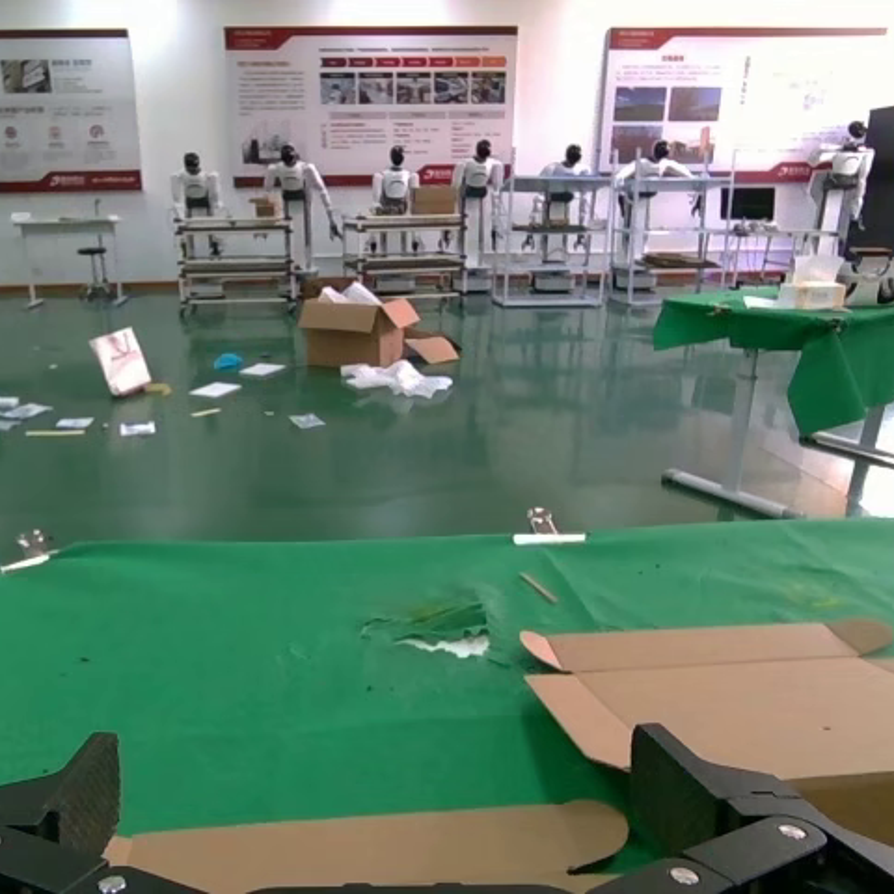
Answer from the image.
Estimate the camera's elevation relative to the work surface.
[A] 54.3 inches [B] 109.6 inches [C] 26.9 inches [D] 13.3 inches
[D]
